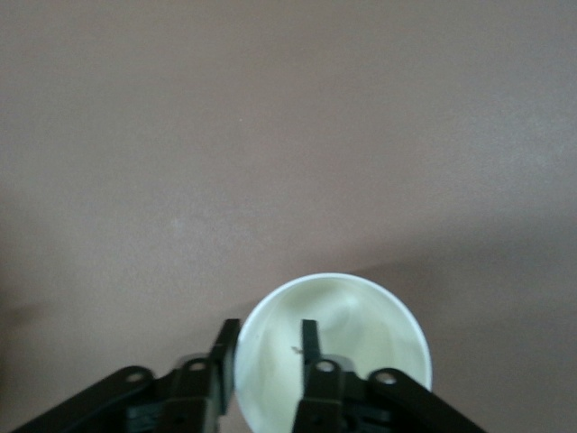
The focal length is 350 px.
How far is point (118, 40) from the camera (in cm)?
24.9
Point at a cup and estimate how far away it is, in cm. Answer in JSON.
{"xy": [367, 327], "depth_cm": 18.9}
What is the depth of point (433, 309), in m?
0.212
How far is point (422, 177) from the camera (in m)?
0.220
